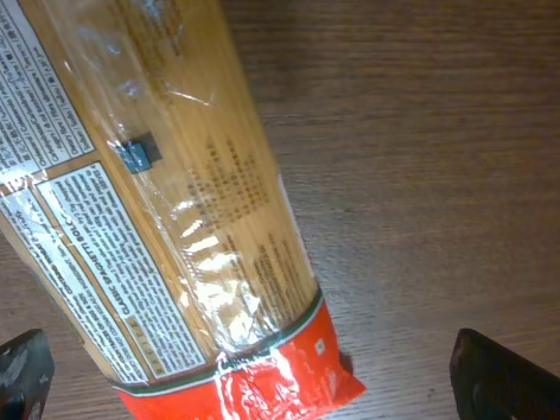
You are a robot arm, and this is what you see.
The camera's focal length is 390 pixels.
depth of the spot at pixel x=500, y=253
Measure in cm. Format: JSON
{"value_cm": 18.9}
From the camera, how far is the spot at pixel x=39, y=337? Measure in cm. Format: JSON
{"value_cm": 8.6}
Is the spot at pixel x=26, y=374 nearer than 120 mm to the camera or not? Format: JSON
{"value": true}
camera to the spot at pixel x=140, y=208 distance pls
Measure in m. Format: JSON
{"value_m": 0.105}
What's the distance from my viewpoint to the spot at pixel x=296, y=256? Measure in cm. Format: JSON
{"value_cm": 13.3}
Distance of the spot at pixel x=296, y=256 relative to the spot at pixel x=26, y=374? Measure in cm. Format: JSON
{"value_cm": 8.3}
